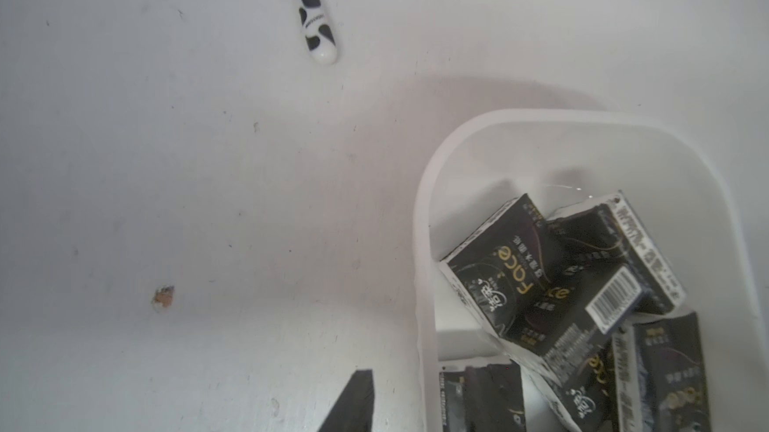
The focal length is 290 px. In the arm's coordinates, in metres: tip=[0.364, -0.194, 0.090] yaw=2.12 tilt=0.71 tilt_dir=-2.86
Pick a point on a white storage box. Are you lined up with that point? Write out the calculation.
White storage box: at (564, 157)
Where the gripper would land if lowered straight down: (365, 325)
Offset right in the picture: about 0.119 m
Offset up in the picture: about 0.093 m
Picture right, in the arm's axes = (cos(yaw), sin(yaw)) = (cos(2.12), sin(2.12)) = (-0.522, 0.853)
Picture up, in the arm's axes = (-sin(yaw), cos(yaw)) = (-0.853, -0.522)
Move = offset right * picture right + offset up * picture up = 0.119 * (-0.522, 0.853) + 0.093 * (-0.853, -0.522) = (-0.141, 0.053) m
Target = tip + move = (0.364, -0.194) + (-0.141, 0.053) = (0.223, -0.141) m
Length of the move = sqrt((-0.141)^2 + 0.053^2) = 0.151 m
Lined up (within 0.02 m)? 0.151 >= 0.02, so no
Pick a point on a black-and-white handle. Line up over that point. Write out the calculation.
Black-and-white handle: at (313, 19)
Where the gripper would land if lowered straight down: (365, 325)
Offset right in the picture: about -0.036 m
Offset up in the picture: about 0.170 m
Picture right, in the arm's axes = (cos(yaw), sin(yaw)) = (cos(2.12), sin(2.12)) = (-0.522, 0.853)
Picture up, in the arm's axes = (-sin(yaw), cos(yaw)) = (-0.853, -0.522)
Move = offset right * picture right + offset up * picture up = -0.036 * (-0.522, 0.853) + 0.170 * (-0.853, -0.522) = (-0.126, -0.119) m
Target = tip + move = (0.364, -0.194) + (-0.126, -0.119) = (0.238, -0.313) m
Length of the move = sqrt((-0.126)^2 + (-0.119)^2) = 0.173 m
Lined up to begin with (within 0.02 m)? 0.173 >= 0.02, so no
